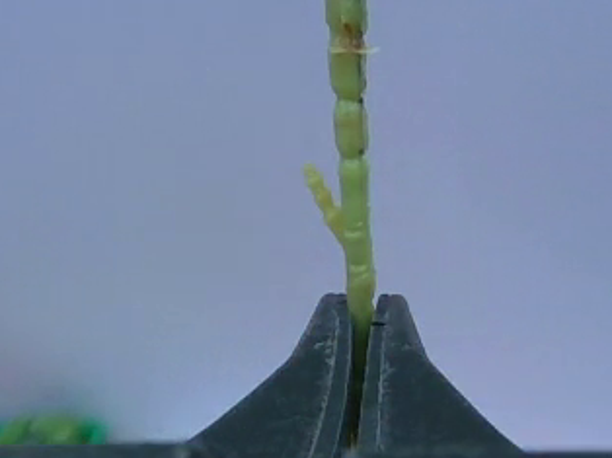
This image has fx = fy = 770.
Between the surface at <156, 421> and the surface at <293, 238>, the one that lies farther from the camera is the surface at <156, 421>.
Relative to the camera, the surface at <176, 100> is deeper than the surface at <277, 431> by 43.1 centimetres.
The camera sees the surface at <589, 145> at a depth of 47.9 centimetres.
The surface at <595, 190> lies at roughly 49.5 centimetres from the camera.
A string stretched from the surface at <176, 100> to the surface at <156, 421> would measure 30.8 centimetres.
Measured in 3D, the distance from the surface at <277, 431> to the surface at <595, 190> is 45.8 centimetres.
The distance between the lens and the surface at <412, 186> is 51.9 centimetres.
